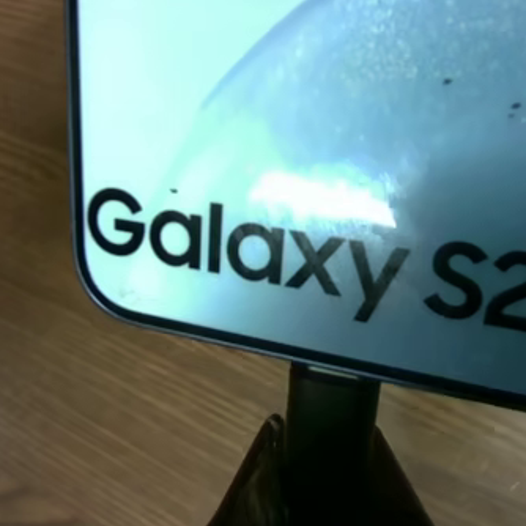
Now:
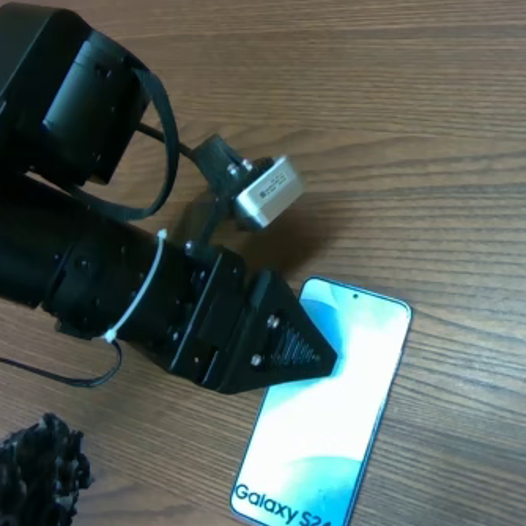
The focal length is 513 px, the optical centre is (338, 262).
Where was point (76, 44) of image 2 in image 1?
out of view
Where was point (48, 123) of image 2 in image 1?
out of view
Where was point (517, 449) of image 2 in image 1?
out of view
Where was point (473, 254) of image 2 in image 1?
out of view
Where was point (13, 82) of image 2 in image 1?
out of view
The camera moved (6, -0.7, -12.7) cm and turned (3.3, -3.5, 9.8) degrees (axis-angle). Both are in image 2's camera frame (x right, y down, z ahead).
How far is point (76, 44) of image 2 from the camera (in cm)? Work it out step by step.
In image 1: out of view, so can't triangulate
Estimated depth: about 21.4 cm
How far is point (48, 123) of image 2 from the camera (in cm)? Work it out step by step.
In image 1: out of view, so can't triangulate
Estimated depth: about 21.1 cm
